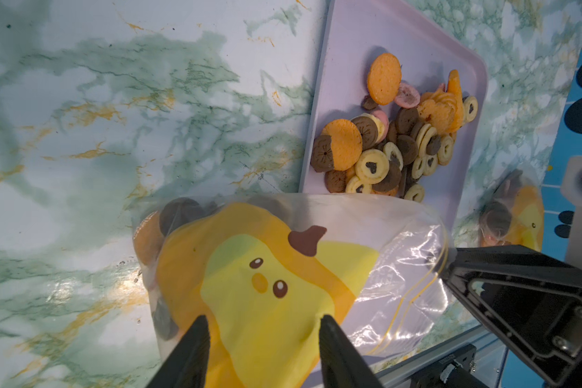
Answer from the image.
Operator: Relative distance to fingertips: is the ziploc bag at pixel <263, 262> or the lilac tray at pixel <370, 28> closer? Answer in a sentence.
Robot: For the ziploc bag at pixel <263, 262> versus the lilac tray at pixel <370, 28>, the item nearer the tool tip is the ziploc bag.
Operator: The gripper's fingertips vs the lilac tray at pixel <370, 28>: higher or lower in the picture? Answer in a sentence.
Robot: The gripper's fingertips are lower in the picture.
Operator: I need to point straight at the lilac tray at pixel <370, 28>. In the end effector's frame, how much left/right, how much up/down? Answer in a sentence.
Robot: The in-plane displacement from the gripper axis to the lilac tray at pixel <370, 28> amounts to 10.5 cm to the right and 12.1 cm up.
